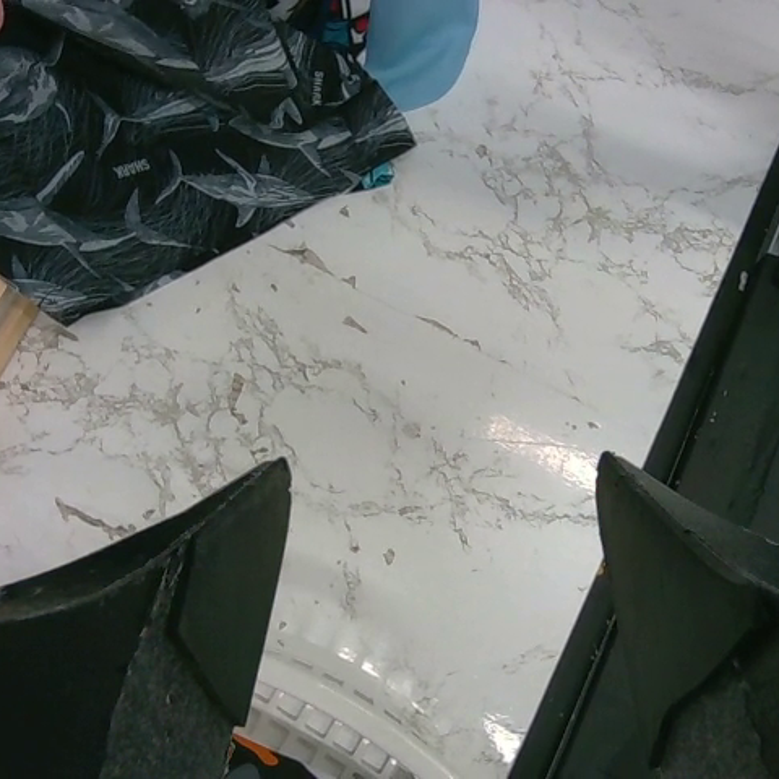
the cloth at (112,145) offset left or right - left 0.245 meters
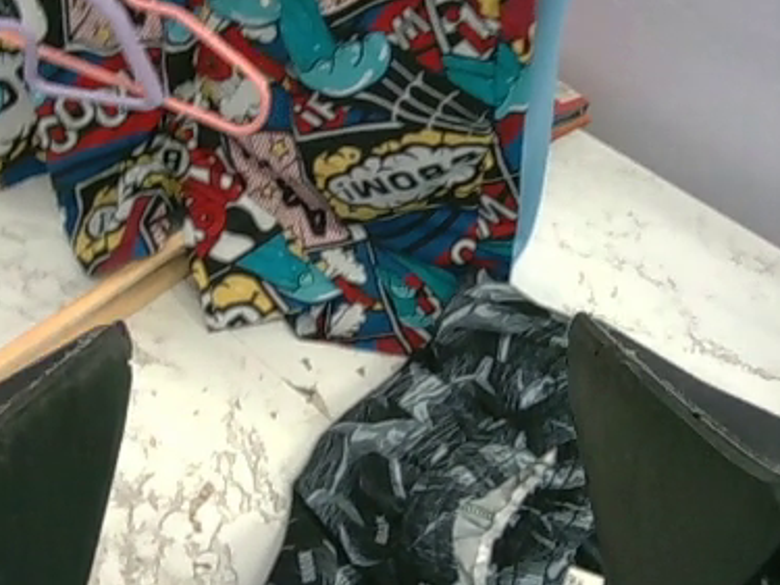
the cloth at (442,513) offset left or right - right 0.059 meters
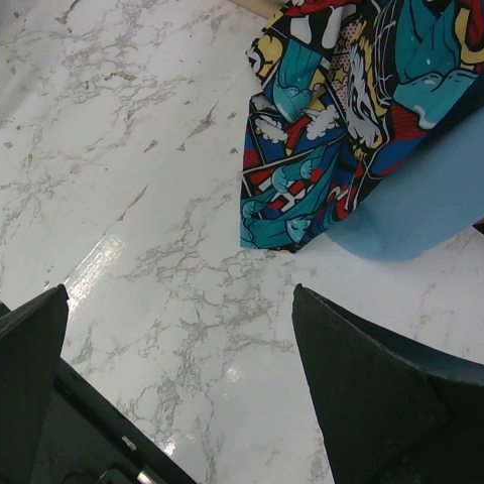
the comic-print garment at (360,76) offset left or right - right 0.136 meters
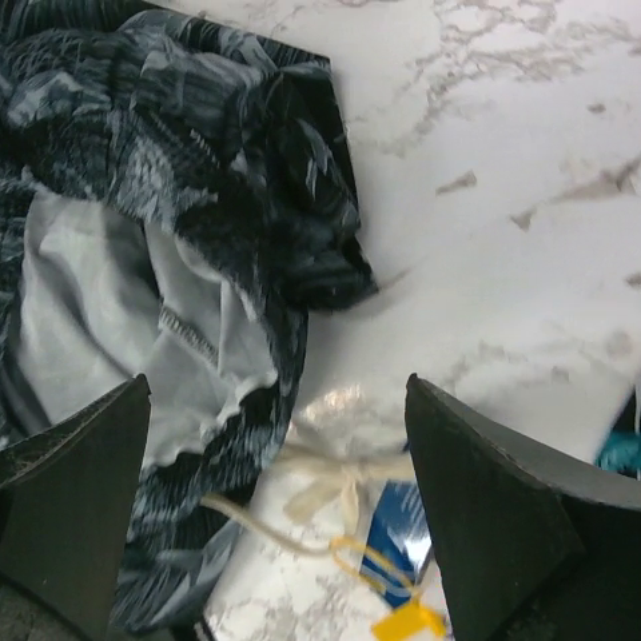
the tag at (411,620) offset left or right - right 0.075 meters
